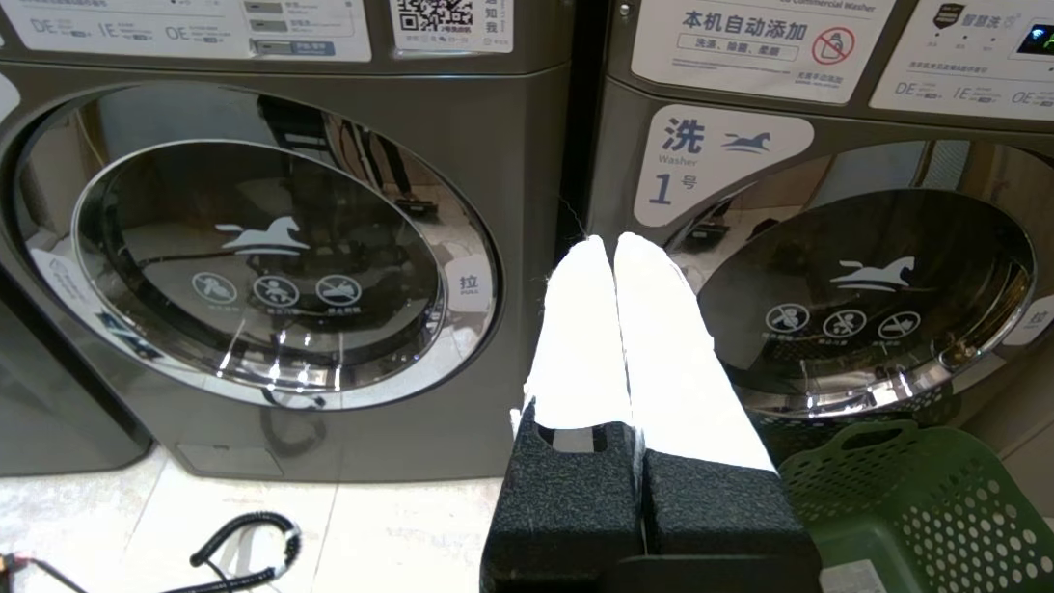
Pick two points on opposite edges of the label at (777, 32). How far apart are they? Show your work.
Real size ~ 19.1 cm
Opposite edges: (639, 14), (873, 46)
Size in the image = sqrt((873 - 639)**2 + (46 - 14)**2) = 236 px
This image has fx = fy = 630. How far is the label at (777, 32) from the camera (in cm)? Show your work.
Depth = focal length * real size / size in the image = 630 * 19.1 / 236 = 51.0 cm
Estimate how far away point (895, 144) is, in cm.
58.2
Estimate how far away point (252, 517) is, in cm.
111.8
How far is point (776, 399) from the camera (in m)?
0.90
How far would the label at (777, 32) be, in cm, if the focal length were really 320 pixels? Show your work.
Depth = focal length * real size / size in the image = 320 * 19.1 / 236 = 25.9 cm
